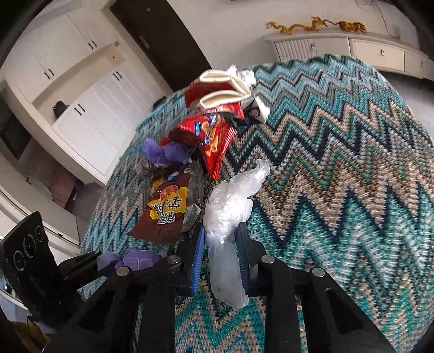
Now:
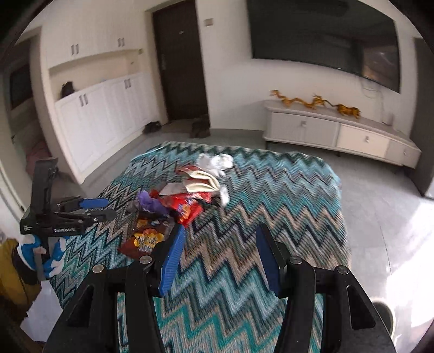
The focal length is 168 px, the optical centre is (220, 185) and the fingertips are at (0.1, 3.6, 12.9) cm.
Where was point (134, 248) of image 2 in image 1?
[152, 222]
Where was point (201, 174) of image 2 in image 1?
[216, 76]
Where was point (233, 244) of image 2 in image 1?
[303, 167]
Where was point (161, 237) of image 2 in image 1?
[185, 192]
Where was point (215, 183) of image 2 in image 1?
[241, 86]
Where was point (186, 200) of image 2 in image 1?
[206, 116]
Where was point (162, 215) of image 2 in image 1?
[181, 163]
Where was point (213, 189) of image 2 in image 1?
[242, 96]
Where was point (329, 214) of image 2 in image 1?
[400, 108]
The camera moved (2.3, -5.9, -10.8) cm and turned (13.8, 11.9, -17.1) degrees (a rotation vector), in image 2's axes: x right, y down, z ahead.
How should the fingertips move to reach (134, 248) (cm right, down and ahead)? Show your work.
In image 1: (152, 222)
Lens distortion: too large to triangulate
Estimated depth ≈ 25.3 cm
Right of the camera ≈ -15.0 cm
Down from the camera ≈ 11.1 cm
From the fingertips = (right, down, depth) − fingertips = (-15.0, 11.1, 25.3) − (0.1, 3.6, 12.9) = (-15.1, 7.5, 12.4) cm
Between the fingers? no
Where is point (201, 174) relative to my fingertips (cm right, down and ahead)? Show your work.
In image 1: (216, 76)
Lens distortion: too large to triangulate
Estimated depth ≈ 28.2 cm
Right of the camera ≈ -3.1 cm
Down from the camera ≈ -1.7 cm
From the fingertips = (right, down, depth) − fingertips = (-3.1, -1.7, 28.2) − (0.1, 3.6, 12.9) = (-3.2, -5.3, 15.3) cm
Between the fingers? no
